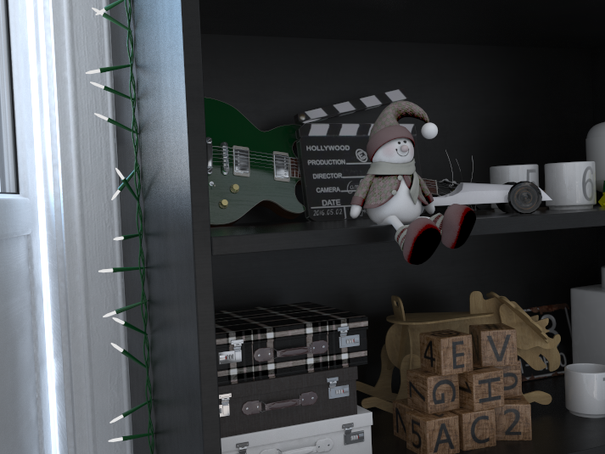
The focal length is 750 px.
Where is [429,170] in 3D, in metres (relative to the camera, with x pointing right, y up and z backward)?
(0.21, 0.09, -1.27)

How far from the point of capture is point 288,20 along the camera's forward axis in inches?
41.3

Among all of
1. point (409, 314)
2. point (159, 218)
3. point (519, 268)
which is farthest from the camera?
point (519, 268)

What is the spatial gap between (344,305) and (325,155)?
0.26 metres

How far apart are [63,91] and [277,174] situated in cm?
32

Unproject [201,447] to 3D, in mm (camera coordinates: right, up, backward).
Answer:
(-103, -225, -765)

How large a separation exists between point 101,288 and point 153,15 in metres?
0.42

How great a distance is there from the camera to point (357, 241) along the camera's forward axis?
32.7 inches

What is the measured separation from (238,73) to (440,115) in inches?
14.4

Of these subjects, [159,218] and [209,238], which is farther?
[159,218]

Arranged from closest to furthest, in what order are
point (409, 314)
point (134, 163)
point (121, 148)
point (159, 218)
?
point (159, 218)
point (134, 163)
point (121, 148)
point (409, 314)

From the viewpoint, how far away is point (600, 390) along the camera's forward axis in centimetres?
111

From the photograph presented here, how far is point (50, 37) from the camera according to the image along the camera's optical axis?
1.05m

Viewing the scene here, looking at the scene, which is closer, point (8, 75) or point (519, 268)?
point (8, 75)

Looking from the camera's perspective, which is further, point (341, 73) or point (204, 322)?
point (341, 73)

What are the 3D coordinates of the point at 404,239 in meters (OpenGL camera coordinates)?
(0.11, -0.01, -0.81)

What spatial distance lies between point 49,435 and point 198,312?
1.86ft

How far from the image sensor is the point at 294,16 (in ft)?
3.37

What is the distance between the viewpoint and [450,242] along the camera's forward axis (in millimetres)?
843

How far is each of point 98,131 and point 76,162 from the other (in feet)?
0.18

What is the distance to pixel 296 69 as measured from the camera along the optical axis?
3.82 feet

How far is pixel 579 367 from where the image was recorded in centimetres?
117

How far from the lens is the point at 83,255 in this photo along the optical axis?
3.46ft
